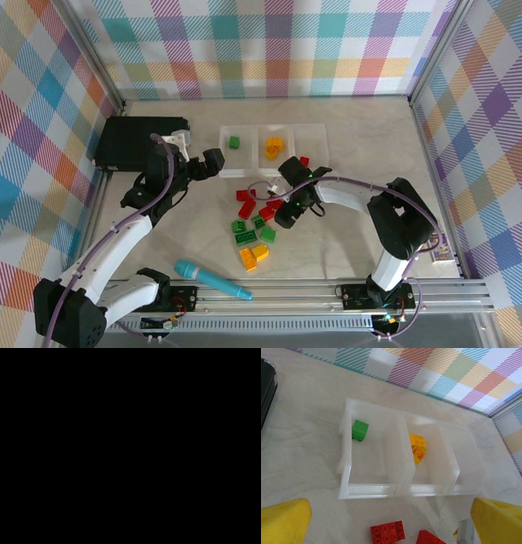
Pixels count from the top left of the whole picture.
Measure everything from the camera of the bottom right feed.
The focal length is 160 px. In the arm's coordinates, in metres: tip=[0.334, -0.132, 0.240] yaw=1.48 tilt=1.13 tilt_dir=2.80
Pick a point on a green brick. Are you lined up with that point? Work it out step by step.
Green brick: at (359, 429)
Where the gripper would land, going straight down: (325, 539)
Error right in the image ≈ 0.023 m
Error up in the image ≈ 0.205 m
Image right, in the arm's axes = (cos(yaw), sin(yaw)) = (cos(1.48), sin(1.48)) = (0.091, 0.996)
Image up, in the arm's axes = (-sin(yaw), cos(yaw)) = (-0.996, 0.091)
Move = error right * image right + error up * image up = 0.023 * (0.091, 0.996) + 0.205 * (-0.996, 0.091) = (-0.202, 0.042) m
Goal = tip + move = (0.334, -0.132) + (-0.202, 0.042) = (0.132, -0.090) m
Length of the move = sqrt((-0.202)^2 + 0.042^2) = 0.206 m
Lined up (within 0.02 m)? 0.206 >= 0.02, so no
